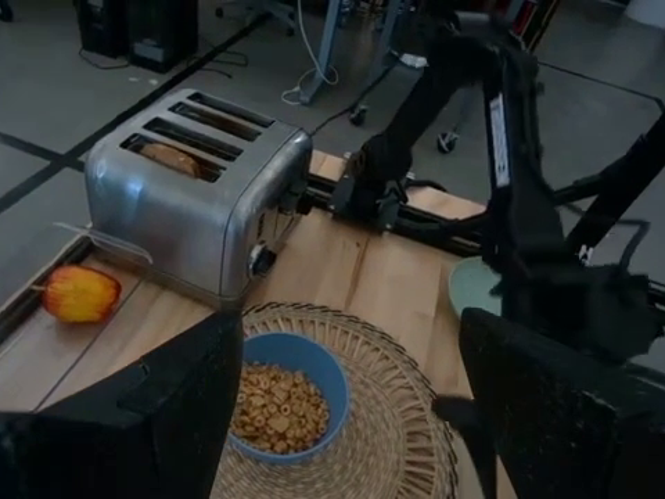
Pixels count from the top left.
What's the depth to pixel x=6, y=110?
about 2.37 metres
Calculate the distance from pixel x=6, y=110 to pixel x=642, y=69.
about 5.66 metres
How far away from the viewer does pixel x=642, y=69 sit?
about 4.75 metres
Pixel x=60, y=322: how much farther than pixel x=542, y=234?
about 0.13 metres
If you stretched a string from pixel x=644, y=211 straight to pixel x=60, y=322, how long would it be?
about 3.32 metres
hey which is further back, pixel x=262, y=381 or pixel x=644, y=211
pixel x=644, y=211
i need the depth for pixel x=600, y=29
about 5.35 metres
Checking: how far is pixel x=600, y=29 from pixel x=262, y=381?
about 6.43 metres
